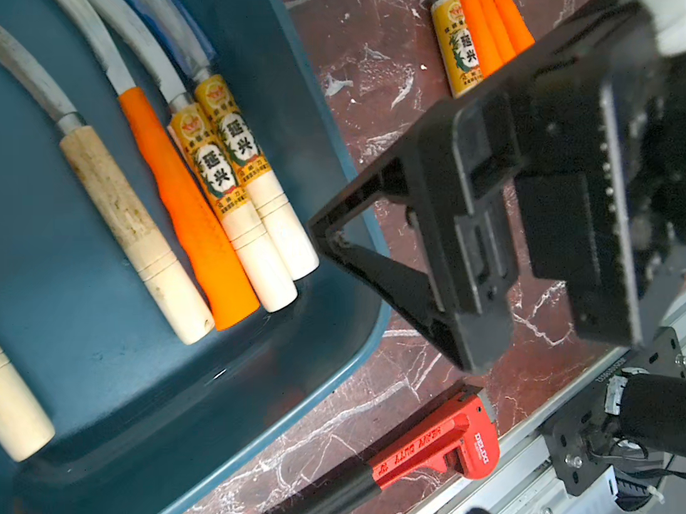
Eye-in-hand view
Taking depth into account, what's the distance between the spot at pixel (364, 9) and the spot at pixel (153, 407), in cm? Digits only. 31.2
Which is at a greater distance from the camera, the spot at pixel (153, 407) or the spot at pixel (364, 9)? spot at pixel (364, 9)
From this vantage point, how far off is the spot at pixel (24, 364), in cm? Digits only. 19.8
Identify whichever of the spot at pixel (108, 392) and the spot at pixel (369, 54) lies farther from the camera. spot at pixel (369, 54)
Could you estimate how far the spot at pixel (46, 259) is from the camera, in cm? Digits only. 20.8
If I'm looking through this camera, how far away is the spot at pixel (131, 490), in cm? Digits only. 18.9
